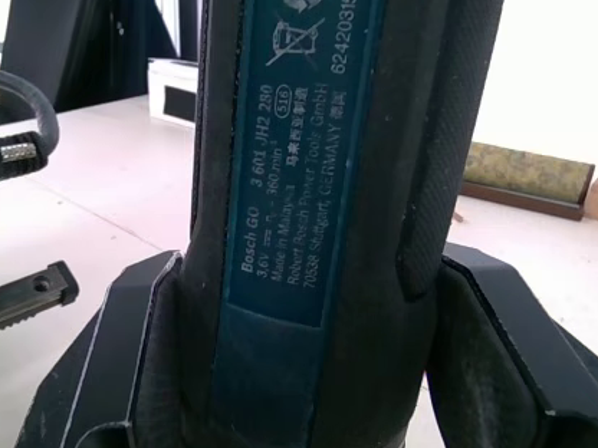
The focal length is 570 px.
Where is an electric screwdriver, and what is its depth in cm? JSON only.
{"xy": [351, 13], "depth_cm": 6.1}
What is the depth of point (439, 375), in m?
0.081
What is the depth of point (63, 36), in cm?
84.9
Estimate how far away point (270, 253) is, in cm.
7.0
